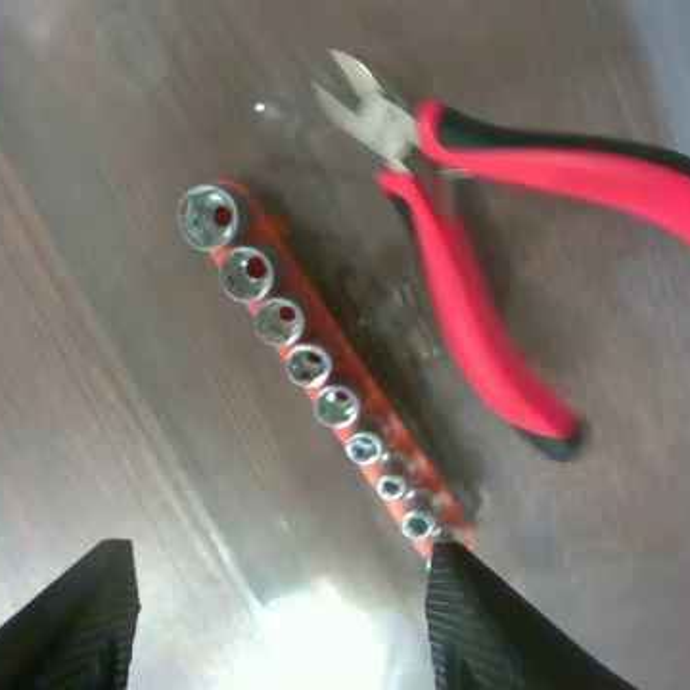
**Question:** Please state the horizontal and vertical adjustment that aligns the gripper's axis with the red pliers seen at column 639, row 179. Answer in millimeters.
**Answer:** Move 87 mm to the right and 45 mm up.

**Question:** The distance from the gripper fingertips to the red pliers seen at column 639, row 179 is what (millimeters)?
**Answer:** Something like 126 mm.

